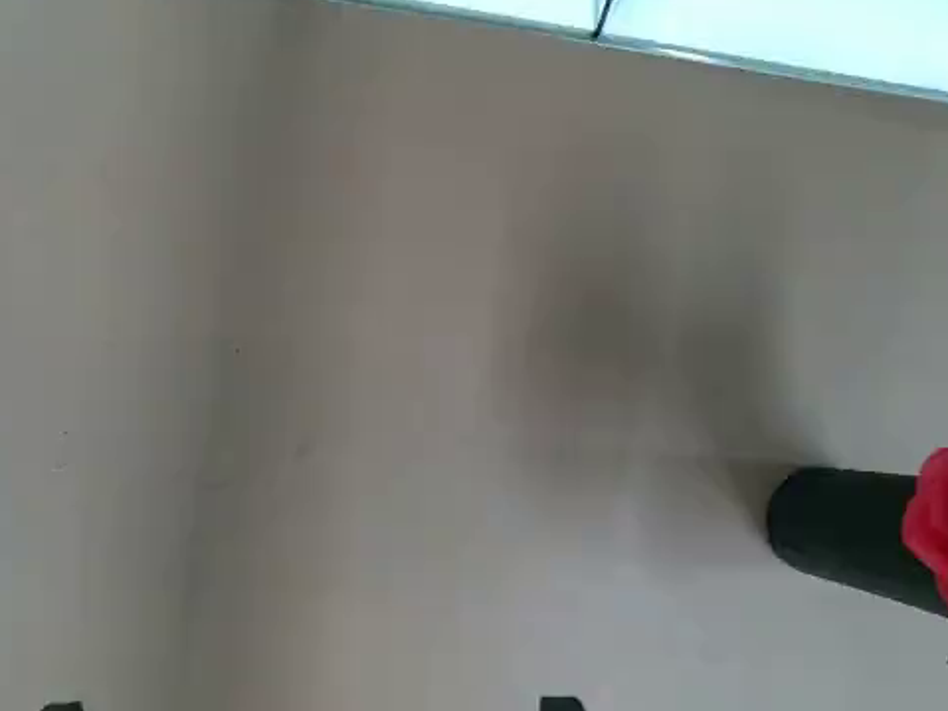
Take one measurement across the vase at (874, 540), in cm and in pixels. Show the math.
True size ≈ 9.0 cm
Endpoints: (858, 589), (896, 475)
Size in the image = √((896 − 858)² + (589 − 475)²) = 120 px
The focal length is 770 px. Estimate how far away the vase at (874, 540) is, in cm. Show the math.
Depth = focal length × true size / size in the image = 770 × 9.0 / 120 = 57.8 cm
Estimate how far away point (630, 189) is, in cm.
66.1
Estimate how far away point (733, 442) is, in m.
0.671
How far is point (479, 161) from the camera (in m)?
0.651
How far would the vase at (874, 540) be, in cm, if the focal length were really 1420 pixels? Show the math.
Depth = focal length × true size / size in the image = 1420 × 9.0 / 120 = 106.5 cm
